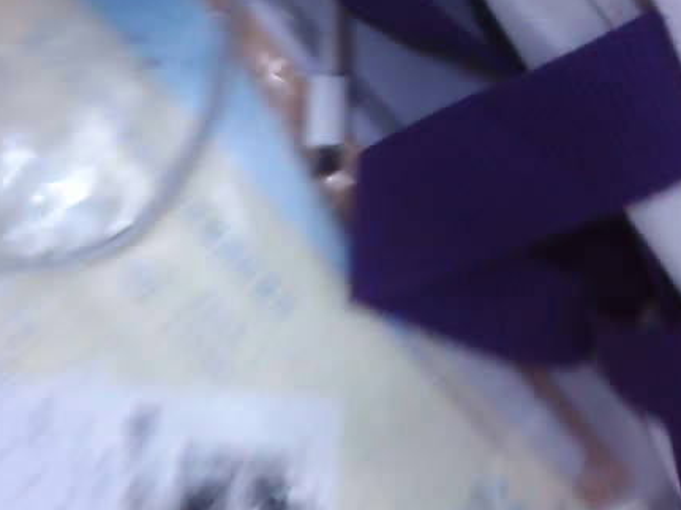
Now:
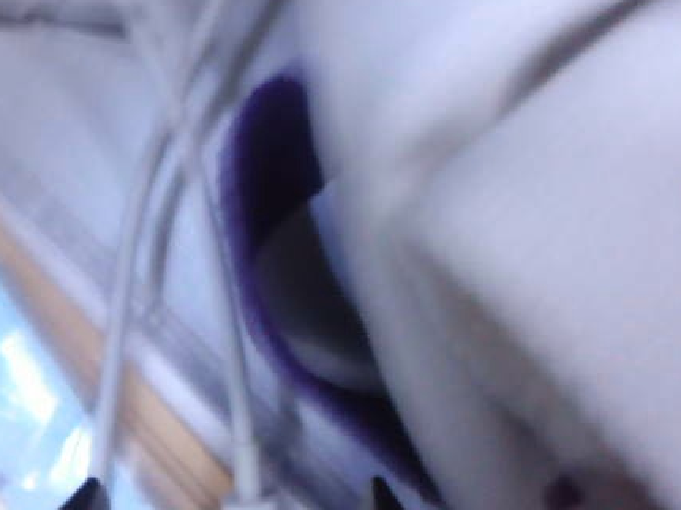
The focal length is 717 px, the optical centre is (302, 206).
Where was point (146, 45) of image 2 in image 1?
out of view
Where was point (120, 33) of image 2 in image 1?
out of view
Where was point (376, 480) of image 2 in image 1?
on the gripper
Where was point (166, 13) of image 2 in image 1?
out of view
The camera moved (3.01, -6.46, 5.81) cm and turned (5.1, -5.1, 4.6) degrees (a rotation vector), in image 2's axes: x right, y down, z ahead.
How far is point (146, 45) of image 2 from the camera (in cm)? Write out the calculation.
Same point in image 1: out of view, so can't triangulate
Estimated depth ~ 13.9 cm
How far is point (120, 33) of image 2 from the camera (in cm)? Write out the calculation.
Same point in image 1: out of view, so can't triangulate
Estimated depth ~ 13.9 cm
